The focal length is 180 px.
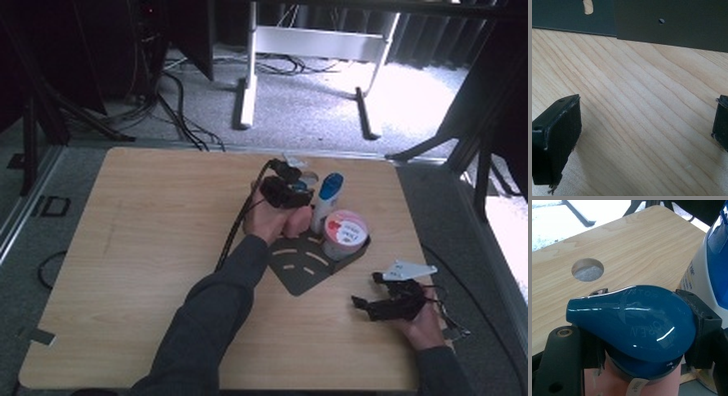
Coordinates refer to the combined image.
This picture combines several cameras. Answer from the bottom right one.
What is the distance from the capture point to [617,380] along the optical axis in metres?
0.093

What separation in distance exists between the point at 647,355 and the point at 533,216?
161.1 centimetres

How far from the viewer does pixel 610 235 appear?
13.00 inches

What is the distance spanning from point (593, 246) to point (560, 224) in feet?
3.906

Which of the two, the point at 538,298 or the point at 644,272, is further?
the point at 644,272

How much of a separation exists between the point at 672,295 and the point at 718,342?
2.7 cm

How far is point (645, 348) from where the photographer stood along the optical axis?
0.231 feet

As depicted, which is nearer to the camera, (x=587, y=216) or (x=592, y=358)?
(x=592, y=358)

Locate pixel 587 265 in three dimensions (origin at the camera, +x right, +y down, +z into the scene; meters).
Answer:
(-0.071, -0.053, 0.290)

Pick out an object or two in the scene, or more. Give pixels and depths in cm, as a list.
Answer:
- pink bottle [632, 384]: 8.8 cm
- teardrop-shaped cap [632, 320]: 7.3 cm

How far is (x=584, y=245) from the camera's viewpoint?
308 mm

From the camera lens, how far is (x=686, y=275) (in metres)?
0.122

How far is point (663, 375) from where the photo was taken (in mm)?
86

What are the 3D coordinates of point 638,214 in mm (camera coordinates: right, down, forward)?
(18, -179, 380)

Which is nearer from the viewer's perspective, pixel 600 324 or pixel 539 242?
pixel 600 324

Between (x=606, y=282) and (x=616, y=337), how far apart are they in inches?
7.81

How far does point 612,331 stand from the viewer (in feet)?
0.240

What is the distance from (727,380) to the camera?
0.069 meters
